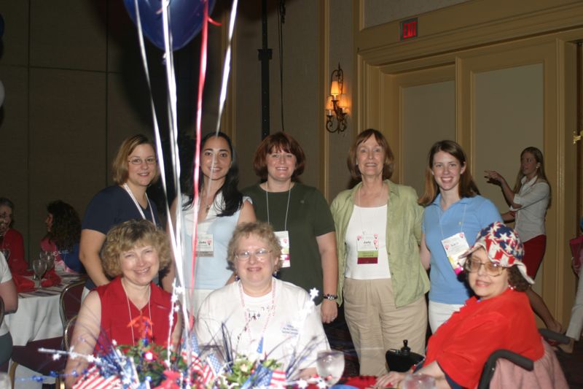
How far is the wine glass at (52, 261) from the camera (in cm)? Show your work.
Endpoints: (51, 251), (51, 269)
True span ≈ 12.0 cm
Span in the image = 269 - 251 = 18 px
Focal length ≈ 610 px
Depth = focal length × true span / span in the image = 610 × 12.0 / 18 = 406.7 cm
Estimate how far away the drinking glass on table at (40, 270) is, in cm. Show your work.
Endpoints: (40, 258), (39, 281)
True span ≈ 15.0 cm
Span in the image = √((40 - 39)² + (281 - 258)²) = 23 px
Depth = focal length × true span / span in the image = 610 × 15.0 / 23 = 397.8 cm
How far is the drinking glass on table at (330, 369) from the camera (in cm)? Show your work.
Endpoints: (330, 350), (330, 385)
True span ≈ 8.9 cm
Span in the image = 385 - 350 = 35 px
Depth = focal length × true span / span in the image = 610 × 8.9 / 35 = 155.1 cm
